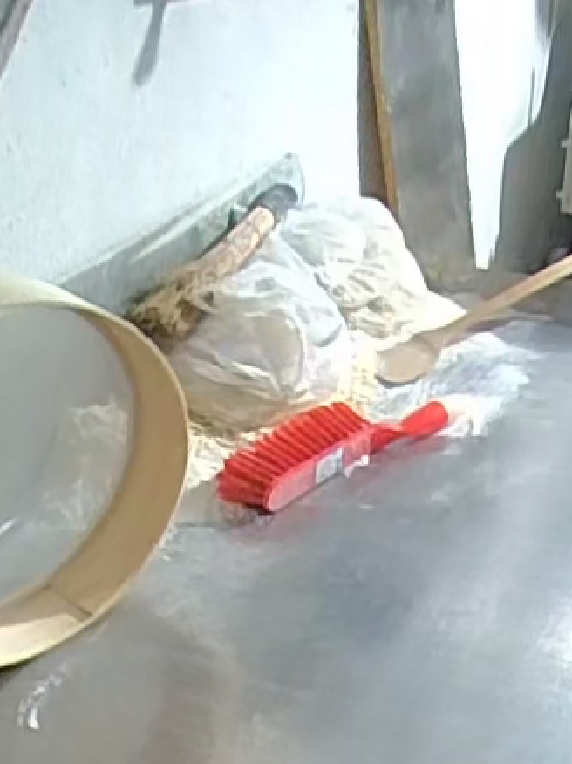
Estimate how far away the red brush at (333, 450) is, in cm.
108.4
